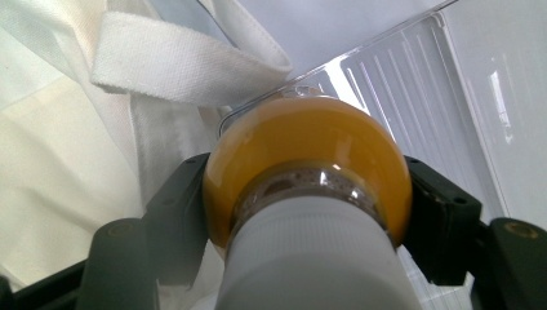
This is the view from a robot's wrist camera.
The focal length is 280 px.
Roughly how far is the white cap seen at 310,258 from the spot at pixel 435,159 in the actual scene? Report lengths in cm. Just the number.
20.2

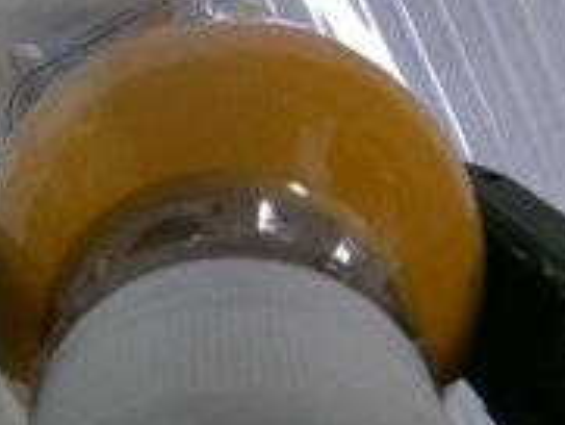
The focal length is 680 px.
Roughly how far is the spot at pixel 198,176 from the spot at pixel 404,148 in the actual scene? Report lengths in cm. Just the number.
2.5

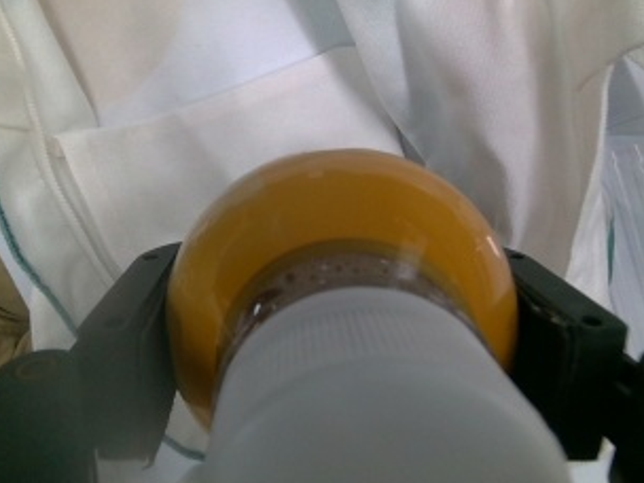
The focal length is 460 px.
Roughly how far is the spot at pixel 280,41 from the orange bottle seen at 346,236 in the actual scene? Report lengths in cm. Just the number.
16.4

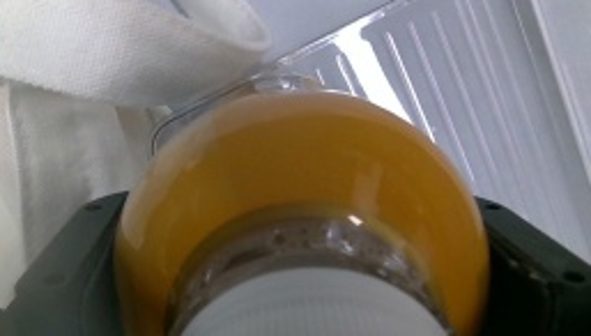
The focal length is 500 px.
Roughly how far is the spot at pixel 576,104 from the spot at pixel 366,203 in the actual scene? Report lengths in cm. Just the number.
19.5

